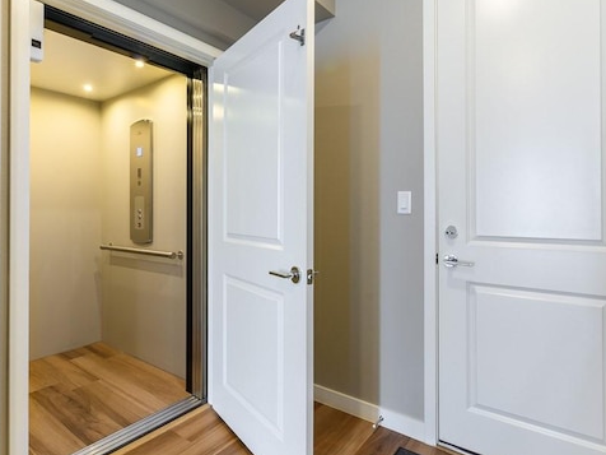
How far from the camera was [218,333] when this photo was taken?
6.38 ft

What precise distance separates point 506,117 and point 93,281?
340cm

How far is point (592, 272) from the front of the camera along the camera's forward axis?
1343mm

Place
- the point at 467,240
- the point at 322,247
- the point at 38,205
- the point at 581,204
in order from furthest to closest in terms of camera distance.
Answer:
the point at 38,205, the point at 322,247, the point at 467,240, the point at 581,204

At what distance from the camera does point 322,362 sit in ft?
7.04

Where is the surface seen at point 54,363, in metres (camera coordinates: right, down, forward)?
(-1.92, 1.05, 2.75)

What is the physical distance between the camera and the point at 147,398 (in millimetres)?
2219

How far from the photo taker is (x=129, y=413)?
6.71 feet

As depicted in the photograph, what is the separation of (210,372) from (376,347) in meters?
0.96

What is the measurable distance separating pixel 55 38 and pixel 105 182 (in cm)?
136

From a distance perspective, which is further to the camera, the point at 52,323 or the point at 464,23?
the point at 52,323

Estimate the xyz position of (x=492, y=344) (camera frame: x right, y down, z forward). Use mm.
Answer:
(849, 522, 1567)

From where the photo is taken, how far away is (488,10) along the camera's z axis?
1512 millimetres

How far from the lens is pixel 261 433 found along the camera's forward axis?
5.18 feet

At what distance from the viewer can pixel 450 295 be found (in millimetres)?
1654

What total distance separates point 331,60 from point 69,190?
98.1 inches

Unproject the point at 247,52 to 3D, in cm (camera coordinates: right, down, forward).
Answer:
(-26, -82, 161)

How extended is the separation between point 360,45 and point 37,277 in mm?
3021

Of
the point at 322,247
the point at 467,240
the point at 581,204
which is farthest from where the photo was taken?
the point at 322,247

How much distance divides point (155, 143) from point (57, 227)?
117 centimetres

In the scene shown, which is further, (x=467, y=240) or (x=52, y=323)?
(x=52, y=323)

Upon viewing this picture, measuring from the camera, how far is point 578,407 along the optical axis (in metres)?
1.40

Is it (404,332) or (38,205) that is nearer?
(404,332)
